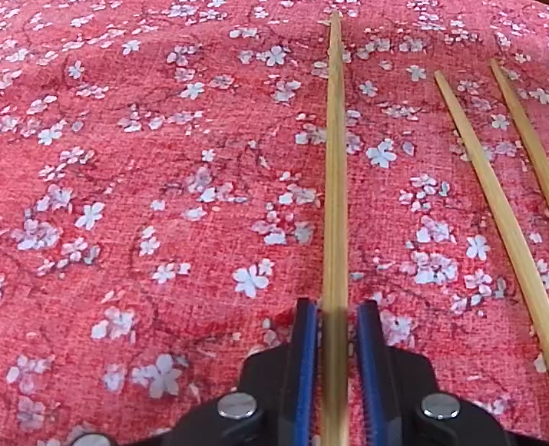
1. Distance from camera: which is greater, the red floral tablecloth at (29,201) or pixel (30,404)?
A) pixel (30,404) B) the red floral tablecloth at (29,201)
B)
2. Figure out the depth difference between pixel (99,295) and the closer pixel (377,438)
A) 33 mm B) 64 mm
B)
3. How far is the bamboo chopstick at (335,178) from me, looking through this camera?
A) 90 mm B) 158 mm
B)
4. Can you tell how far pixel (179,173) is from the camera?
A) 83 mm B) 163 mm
B)
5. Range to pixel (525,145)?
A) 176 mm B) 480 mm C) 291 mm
A)
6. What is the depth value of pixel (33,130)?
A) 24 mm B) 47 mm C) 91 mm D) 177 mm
D)
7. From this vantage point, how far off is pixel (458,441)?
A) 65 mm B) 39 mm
A)
